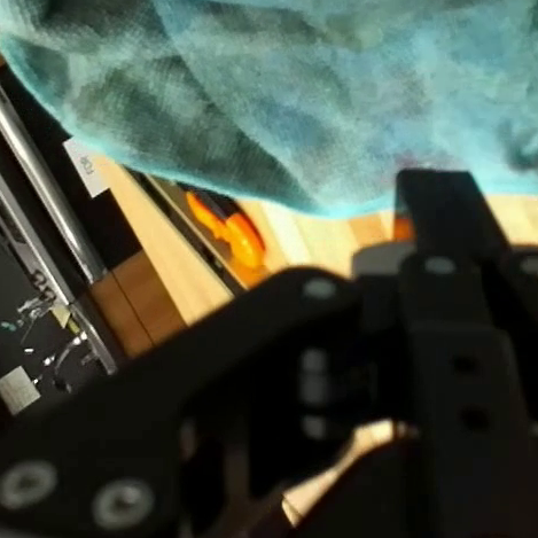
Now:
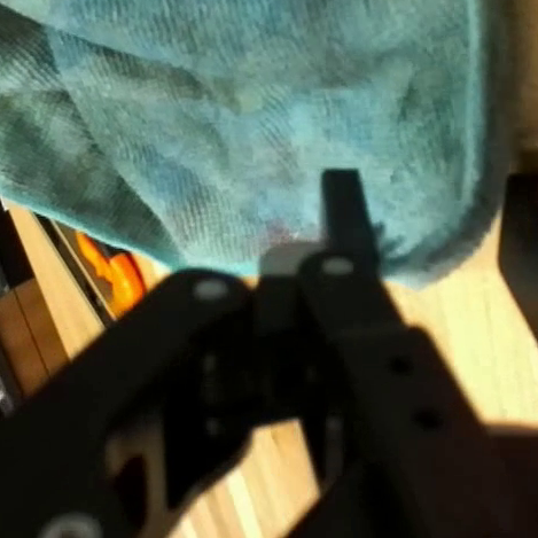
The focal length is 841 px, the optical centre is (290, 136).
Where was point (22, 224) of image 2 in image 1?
[126, 200]
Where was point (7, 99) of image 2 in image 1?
[120, 72]
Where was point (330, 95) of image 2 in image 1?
[454, 17]
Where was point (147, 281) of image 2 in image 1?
[265, 241]
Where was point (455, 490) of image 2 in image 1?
on the gripper
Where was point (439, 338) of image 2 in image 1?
out of view
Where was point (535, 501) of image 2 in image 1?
on the gripper
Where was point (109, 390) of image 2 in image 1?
on the gripper
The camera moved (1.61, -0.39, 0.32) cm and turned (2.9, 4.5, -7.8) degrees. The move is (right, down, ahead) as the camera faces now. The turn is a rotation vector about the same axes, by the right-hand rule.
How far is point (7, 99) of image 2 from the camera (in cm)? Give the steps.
In image 1: (120, 72)
Lens distortion: small
Corrected for the turn = (120, 72) rotated by (-2.9, -4.5, 7.8) degrees = (58, 86)
Shift in x = 58 - 7 = 51 px
Pixels from centre = 58 - 290 = -232 px
Depth = (focal length * move right - pixels from centre * move ahead) / shift = (841 * 1.61 - (-232) * 0.32) / 51 = (1354.01 - (-74.24)) / 51 = 1428.25 / 51 = 28.0 cm
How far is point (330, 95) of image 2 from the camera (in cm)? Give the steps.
In image 1: (454, 17)
Lens distortion: small
Corrected for the turn = (454, 17) rotated by (-2.9, -4.5, 7.8) degrees = (397, 80)
Shift in x = 397 - 330 = 67 px
Pixels from centre = 397 - 290 = 107 px
Depth = (focal length * move right - pixels from centre * move ahead) / shift = (841 * 1.61 - 107 * 0.32) / 67 = (1354.01 - 34.24) / 67 = 1319.77 / 67 = 19.7 cm
